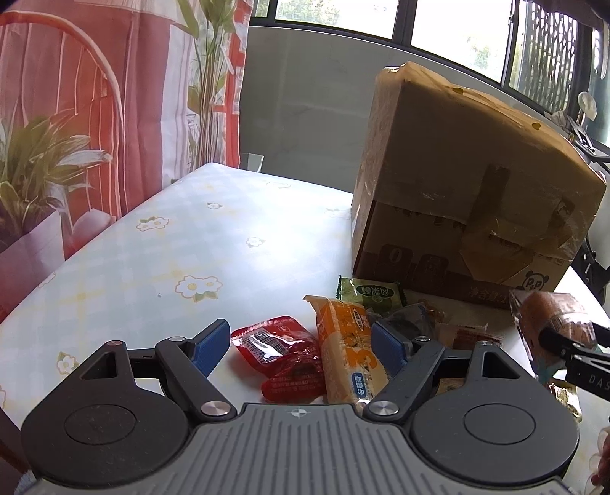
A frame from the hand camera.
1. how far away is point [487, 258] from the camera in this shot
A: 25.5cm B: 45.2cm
A: 25.5cm
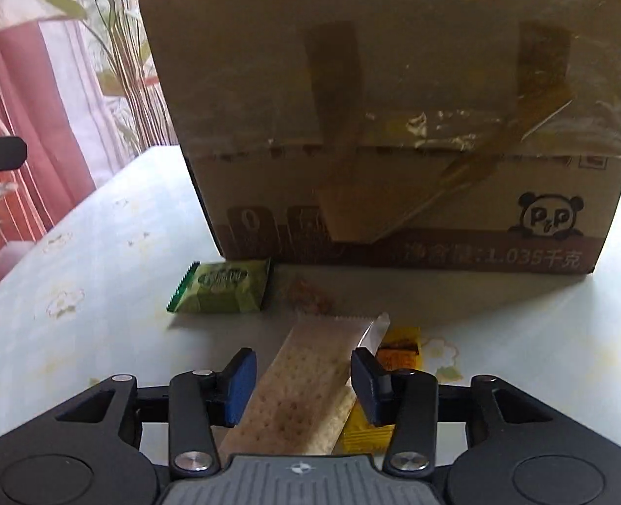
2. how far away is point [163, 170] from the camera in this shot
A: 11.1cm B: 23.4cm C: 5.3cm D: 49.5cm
D: 49.5cm
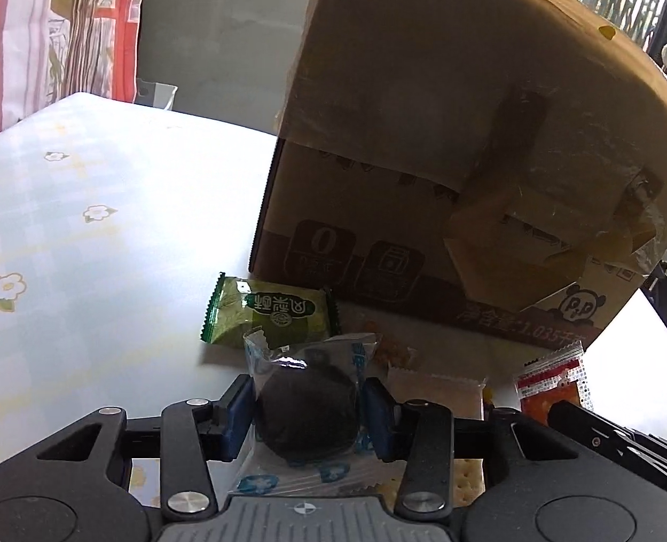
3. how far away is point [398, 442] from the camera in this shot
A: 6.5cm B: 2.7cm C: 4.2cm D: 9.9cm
D: 9.9cm
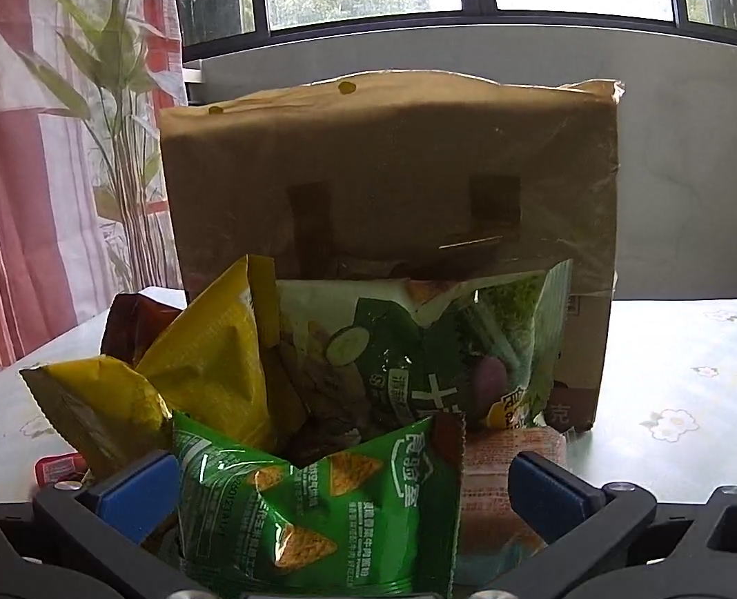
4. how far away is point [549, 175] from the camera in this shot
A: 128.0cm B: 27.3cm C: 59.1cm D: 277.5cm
B: 27.3cm
